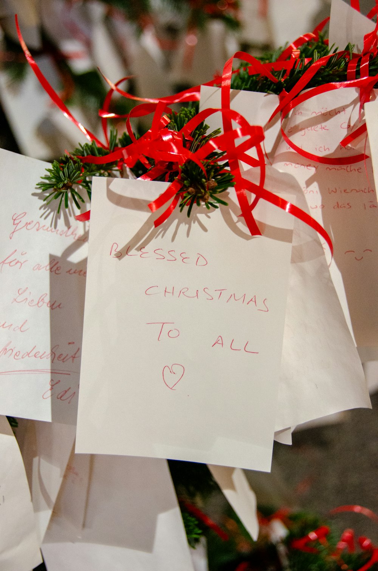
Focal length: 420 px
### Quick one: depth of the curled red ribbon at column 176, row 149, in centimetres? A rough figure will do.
~19 centimetres.

